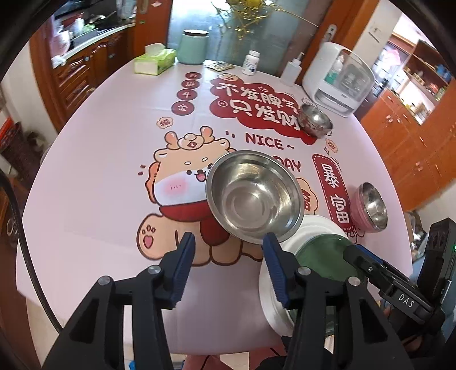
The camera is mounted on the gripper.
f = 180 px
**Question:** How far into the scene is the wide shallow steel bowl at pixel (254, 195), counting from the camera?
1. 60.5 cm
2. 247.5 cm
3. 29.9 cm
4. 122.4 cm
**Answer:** 3

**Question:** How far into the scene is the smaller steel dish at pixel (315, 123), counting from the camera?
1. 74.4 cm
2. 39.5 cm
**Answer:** 2

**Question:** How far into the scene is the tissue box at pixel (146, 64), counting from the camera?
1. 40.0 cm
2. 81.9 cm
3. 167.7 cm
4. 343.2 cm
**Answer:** 1

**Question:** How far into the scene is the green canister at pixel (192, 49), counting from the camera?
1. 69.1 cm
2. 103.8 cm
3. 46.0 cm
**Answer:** 3

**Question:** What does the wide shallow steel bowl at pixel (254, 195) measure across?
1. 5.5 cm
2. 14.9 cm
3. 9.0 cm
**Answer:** 2

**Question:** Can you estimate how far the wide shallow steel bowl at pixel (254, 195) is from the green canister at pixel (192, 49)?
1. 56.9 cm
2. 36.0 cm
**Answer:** 1

